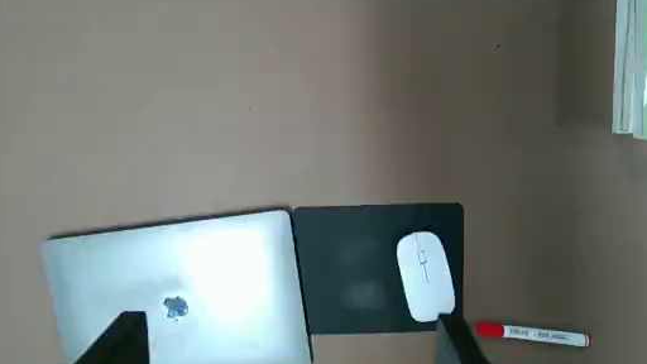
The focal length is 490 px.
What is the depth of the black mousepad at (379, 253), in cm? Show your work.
Physical span ~ 15.9 cm
Endpoints: (378, 206), (382, 331)
Apparent span = sqrt((382 - 378)**2 + (331 - 206)**2) = 125 px
Depth = focal length * physical span / apparent span = 490 * 15.9 / 125 = 62.3 cm
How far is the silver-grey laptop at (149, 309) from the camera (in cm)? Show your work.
Physical span ~ 30.2 cm
Endpoints: (57, 321), (299, 291)
Apparent span = sqrt((299 - 57)**2 + (321 - 291)**2) = 244 px
Depth = focal length * physical span / apparent span = 490 * 30.2 / 244 = 60.6 cm
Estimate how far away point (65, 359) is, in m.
0.616
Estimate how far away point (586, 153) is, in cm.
58.9
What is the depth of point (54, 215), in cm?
59.5
